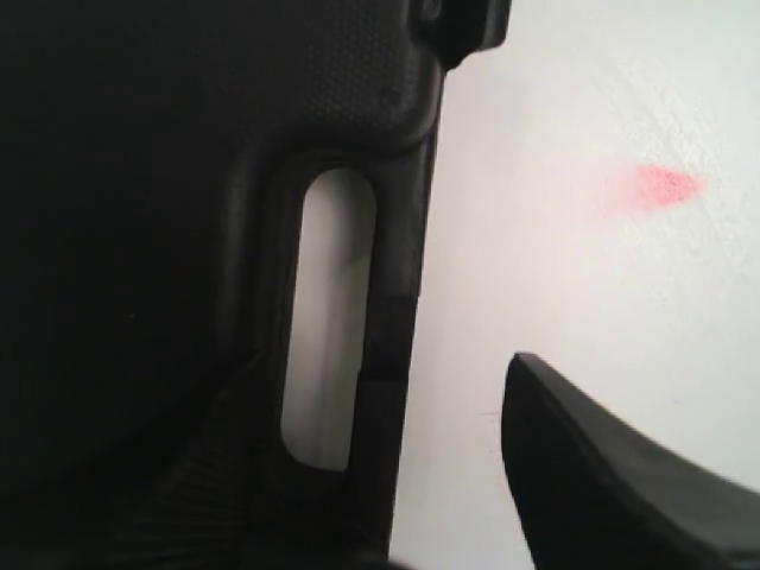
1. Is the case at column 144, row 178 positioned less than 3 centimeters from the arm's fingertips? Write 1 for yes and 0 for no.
0
